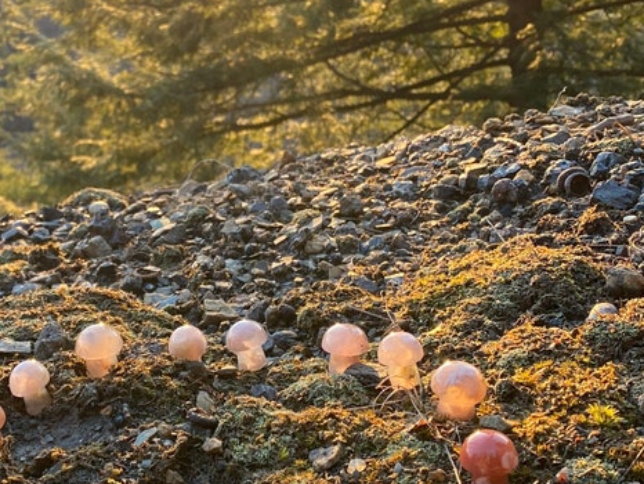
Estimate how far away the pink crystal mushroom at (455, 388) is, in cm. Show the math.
Edges: (458, 361), (458, 422)
Physical span ≈ 2.4 cm
Span in pixels = 422 - 361 = 61 px
Focal length ≈ 1090 px
Depth = focal length * physical span / span in pixels = 1090 * 2.4 / 61 = 42.9 cm
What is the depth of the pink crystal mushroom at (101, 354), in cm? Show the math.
Edges: (98, 323), (98, 378)
Physical span ≈ 2.5 cm
Span in pixels = 378 - 323 = 55 px
Depth = focal length * physical span / span in pixels = 1090 * 2.5 / 55 = 49.5 cm
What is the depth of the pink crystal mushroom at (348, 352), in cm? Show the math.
Edges: (339, 322), (339, 375)
Physical span ≈ 2.3 cm
Span in pixels = 375 - 322 = 53 px
Depth = focal length * physical span / span in pixels = 1090 * 2.3 / 53 = 47.3 cm
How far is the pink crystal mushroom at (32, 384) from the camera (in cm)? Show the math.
Edges: (30, 359), (30, 415)
Physical span ≈ 2.5 cm
Span in pixels = 415 - 359 = 56 px
Depth = focal length * physical span / span in pixels = 1090 * 2.5 / 56 = 48.7 cm
